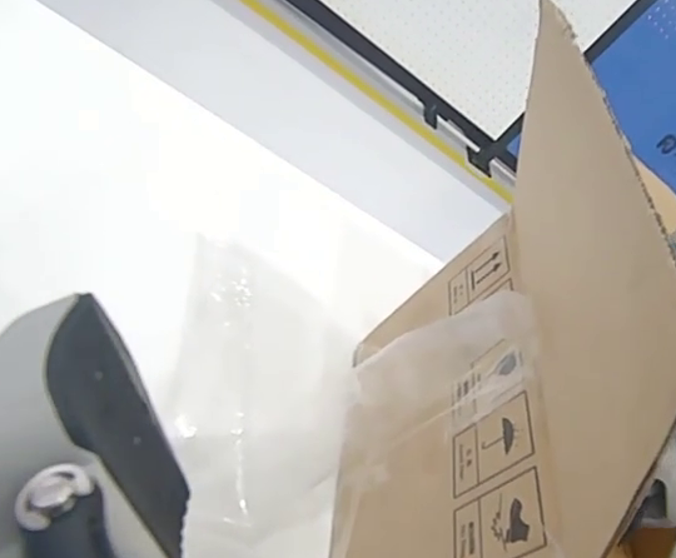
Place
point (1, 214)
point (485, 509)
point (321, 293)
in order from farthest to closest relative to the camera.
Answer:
point (321, 293)
point (1, 214)
point (485, 509)

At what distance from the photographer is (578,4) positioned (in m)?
2.153

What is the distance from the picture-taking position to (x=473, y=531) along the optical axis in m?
0.231

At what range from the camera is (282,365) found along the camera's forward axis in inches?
15.21

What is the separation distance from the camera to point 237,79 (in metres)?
1.835

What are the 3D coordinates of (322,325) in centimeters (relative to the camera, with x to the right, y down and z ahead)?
(-1.1, 3.4, 43.2)

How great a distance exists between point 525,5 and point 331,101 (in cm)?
81.7

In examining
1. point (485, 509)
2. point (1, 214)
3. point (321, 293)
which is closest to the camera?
point (485, 509)

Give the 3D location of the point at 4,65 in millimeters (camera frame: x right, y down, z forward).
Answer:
(-212, -136, 406)

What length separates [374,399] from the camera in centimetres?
34.6

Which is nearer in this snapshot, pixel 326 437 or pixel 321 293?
pixel 326 437

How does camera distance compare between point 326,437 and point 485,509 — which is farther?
point 326,437

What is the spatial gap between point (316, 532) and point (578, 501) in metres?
0.178

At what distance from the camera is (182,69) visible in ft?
5.580

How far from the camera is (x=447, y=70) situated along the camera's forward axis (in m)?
2.367

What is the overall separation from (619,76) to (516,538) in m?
2.503

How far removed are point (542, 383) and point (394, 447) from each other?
0.353 ft

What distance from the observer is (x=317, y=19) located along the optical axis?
7.504 feet

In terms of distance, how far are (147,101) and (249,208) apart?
11.0 cm

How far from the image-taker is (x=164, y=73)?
1649 millimetres

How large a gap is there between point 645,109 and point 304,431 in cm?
250.3

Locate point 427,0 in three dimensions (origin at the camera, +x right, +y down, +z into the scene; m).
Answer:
(0.326, -1.023, 2.206)
